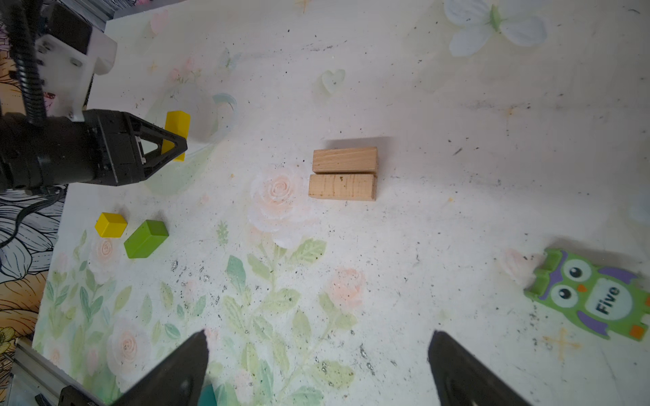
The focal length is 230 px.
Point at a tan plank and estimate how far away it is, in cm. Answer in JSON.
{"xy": [339, 186], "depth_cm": 25.9}
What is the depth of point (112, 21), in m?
0.52
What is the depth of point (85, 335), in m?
0.43
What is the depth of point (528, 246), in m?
0.22
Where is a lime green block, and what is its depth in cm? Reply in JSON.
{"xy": [150, 234], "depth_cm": 35.6}
